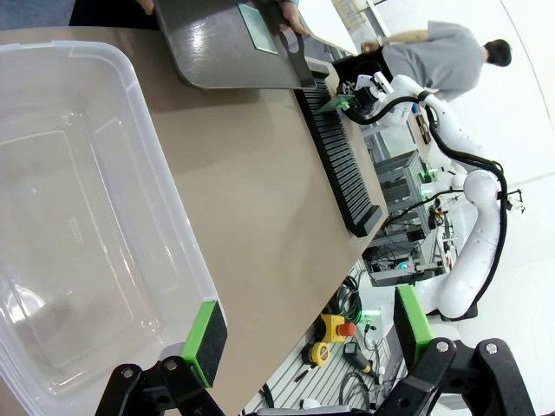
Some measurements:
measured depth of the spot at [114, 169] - 31.6 centimeters
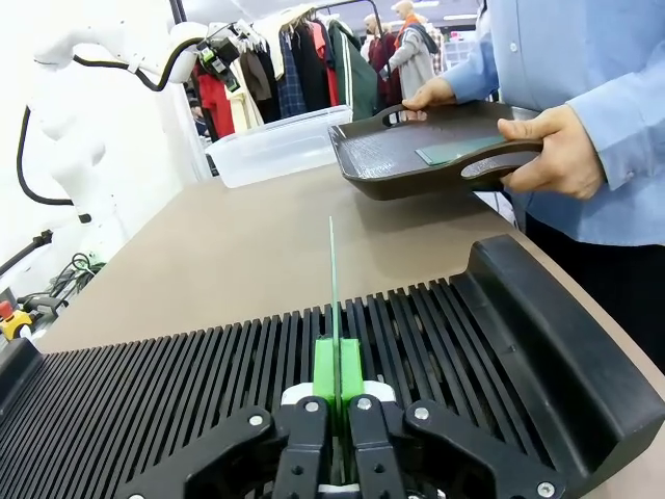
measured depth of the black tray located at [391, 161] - 46.1 centimeters
